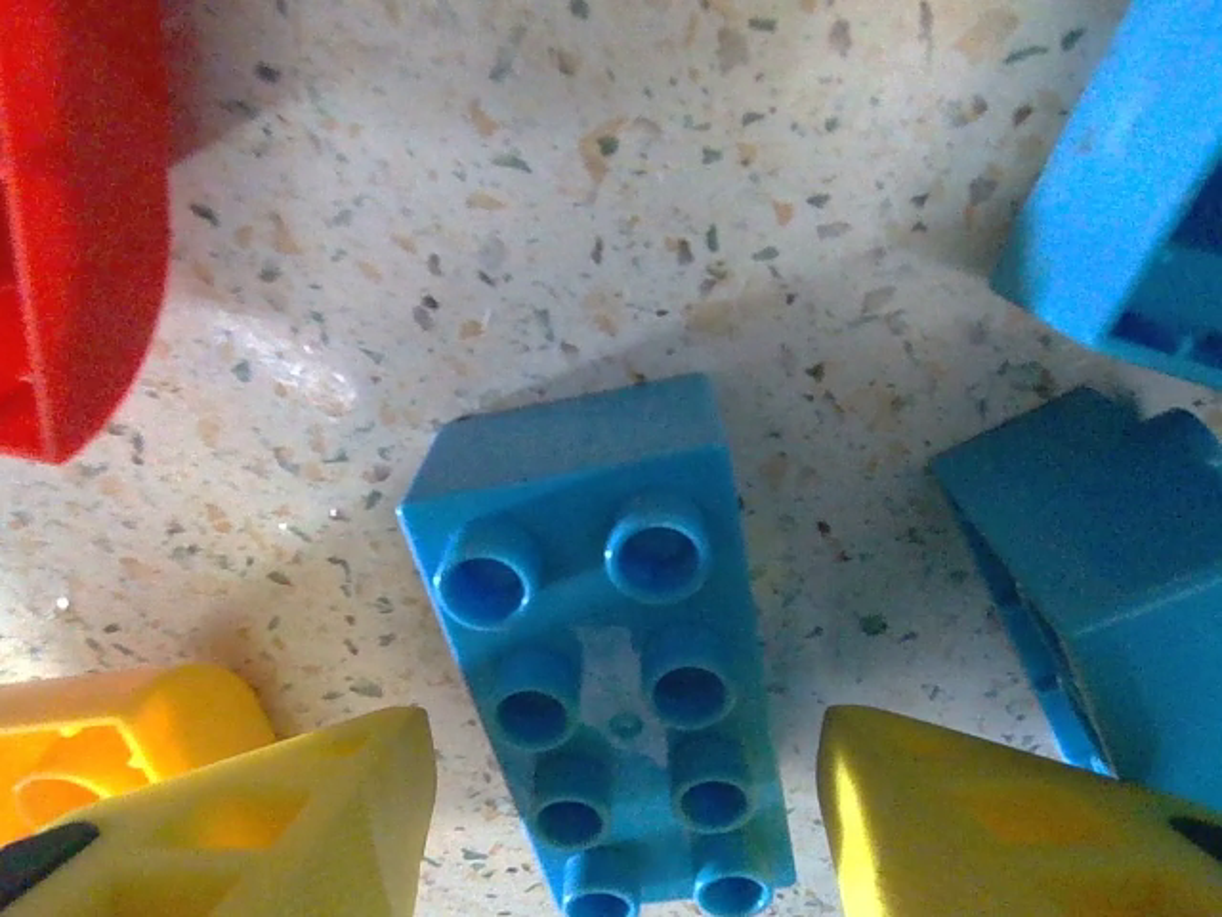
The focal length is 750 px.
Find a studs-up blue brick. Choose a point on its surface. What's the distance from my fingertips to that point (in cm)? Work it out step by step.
Where the fingertips would meet: pixel (624, 744), depth ~ 9.3 cm
Studs-up blue brick: pixel (575, 533), depth ~ 7.1 cm
Ahead = object depth - fingertip depth = 7.1 - 9.3 = -2.2 cm
Right of the fingertips ~ -0.5 cm
Down from the fingertips ~ -2.8 cm
Straight-line distance = sqrt(ahead**2 + right**2 + down**2) = sqrt((-2.2)**2 + (-0.5)**2 + (-2.8)**2) = 3.6 cm
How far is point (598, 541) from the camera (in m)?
0.071
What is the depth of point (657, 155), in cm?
7.3
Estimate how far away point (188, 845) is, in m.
0.067
